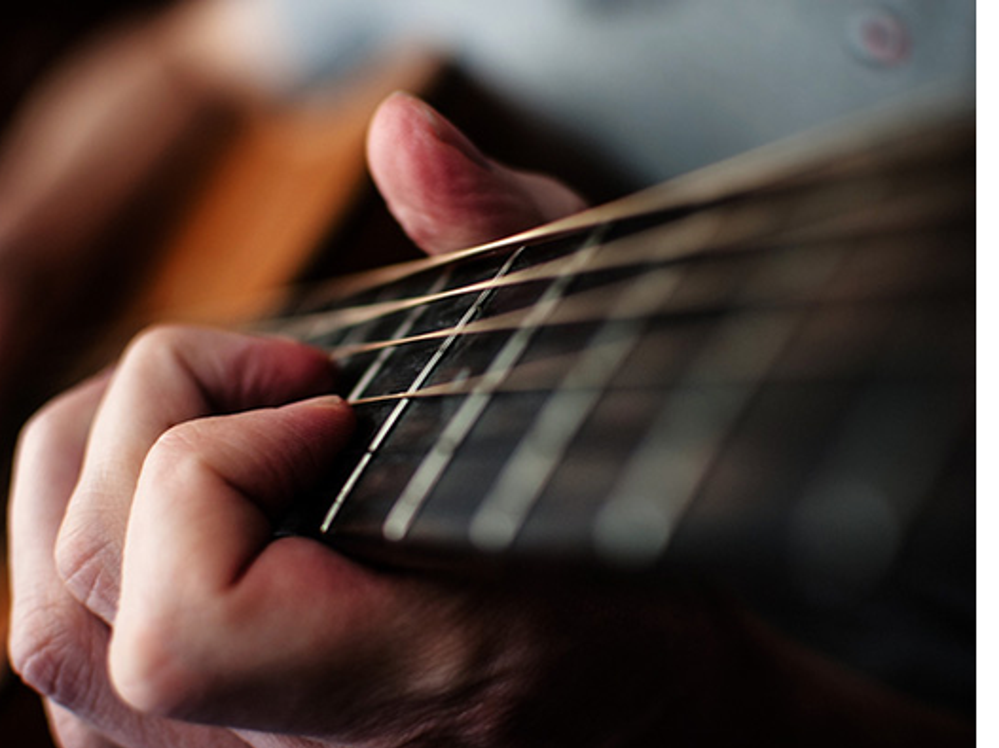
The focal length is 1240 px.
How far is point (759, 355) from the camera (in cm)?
14.1
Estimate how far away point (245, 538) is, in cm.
18.5
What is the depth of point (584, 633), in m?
0.207
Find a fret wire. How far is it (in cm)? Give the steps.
Position in the image: (690, 432)
Edges: (607, 557), (835, 254)
Span in pixels = √((835 - 607)² + (557 - 254)²) = 379 px
Actual span ≈ 4.3 cm
Depth = focal length × actual span / span in pixels = 1240 × 4.3 / 379 = 14.1 cm
